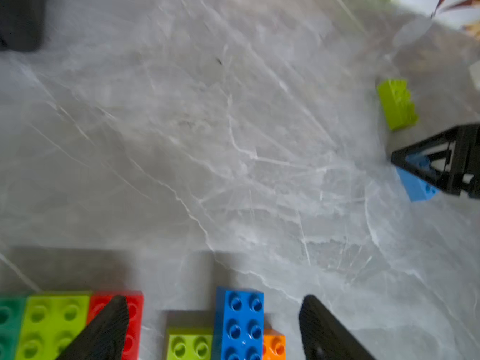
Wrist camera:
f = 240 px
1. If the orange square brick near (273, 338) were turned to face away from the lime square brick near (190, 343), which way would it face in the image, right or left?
right
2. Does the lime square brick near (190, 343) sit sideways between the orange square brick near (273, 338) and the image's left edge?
yes
